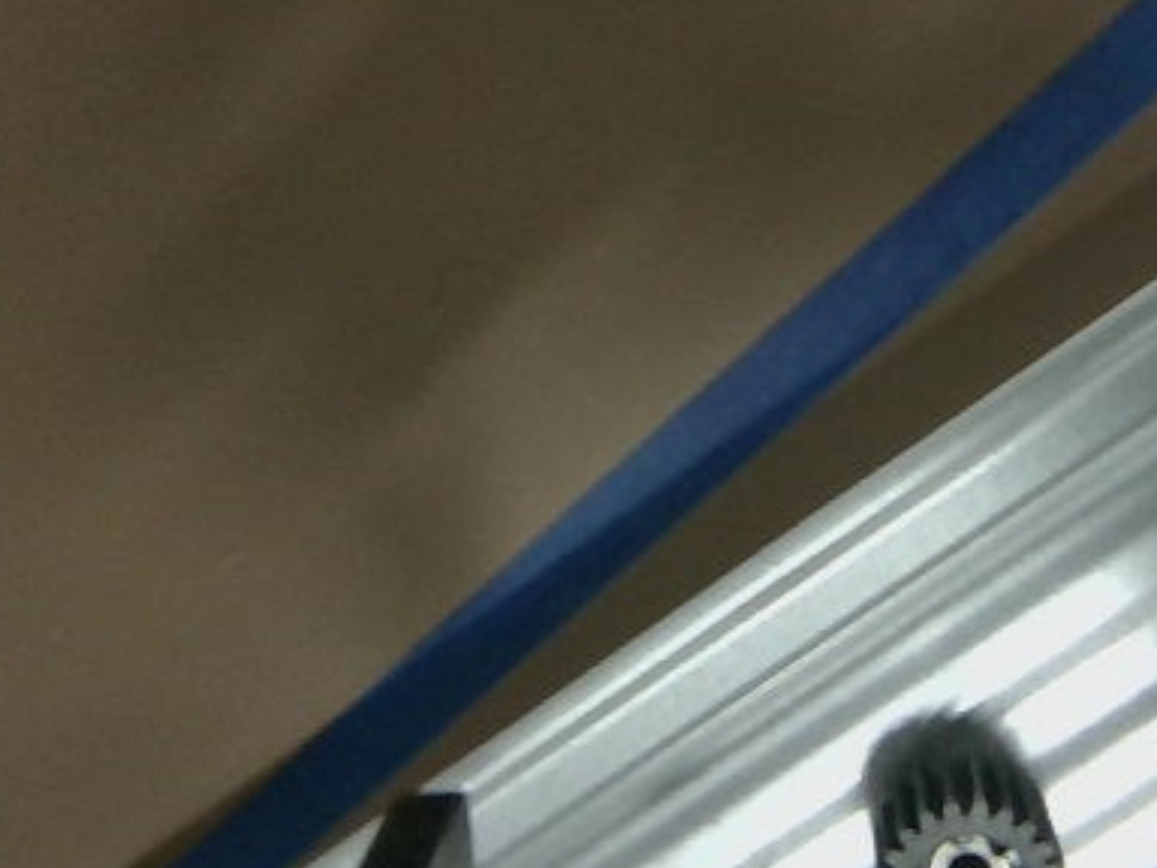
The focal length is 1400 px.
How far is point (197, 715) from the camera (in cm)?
17.4
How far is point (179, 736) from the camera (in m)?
0.174
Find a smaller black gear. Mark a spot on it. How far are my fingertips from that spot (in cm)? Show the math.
Where the fingertips would meet: pixel (889, 818), depth: about 16.0 cm
Smaller black gear: pixel (965, 839), depth: about 16.6 cm
Forward = object depth - fingertip depth = 16.6 - 16.0 = 0.6 cm
Right of the fingertips: about 0.9 cm
Down from the fingertips: about 0.4 cm
Distance = sqrt(forward^2 + right^2 + down^2) = sqrt(0.6^2 + 0.9^2 + 0.4^2) = 1.2 cm
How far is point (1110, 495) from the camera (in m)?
0.165
